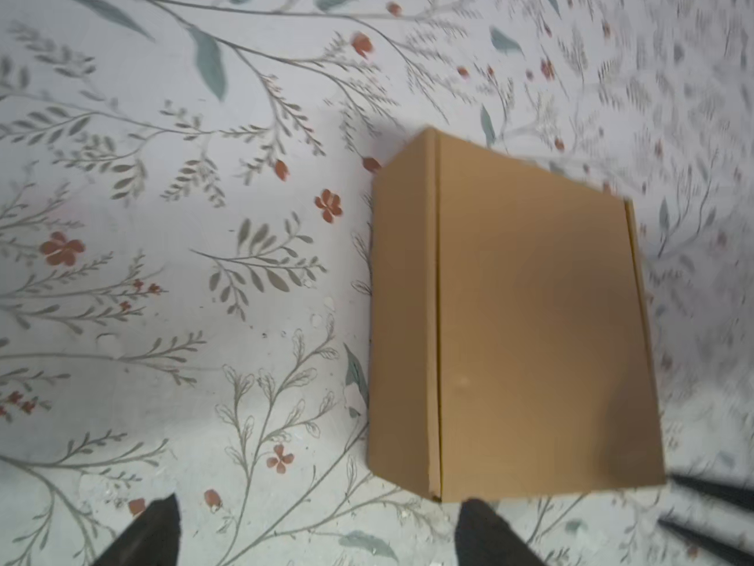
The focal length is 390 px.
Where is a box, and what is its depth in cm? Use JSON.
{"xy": [514, 407], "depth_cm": 17.2}
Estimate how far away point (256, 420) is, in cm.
18.0
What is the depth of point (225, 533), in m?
0.168
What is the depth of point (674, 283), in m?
0.320
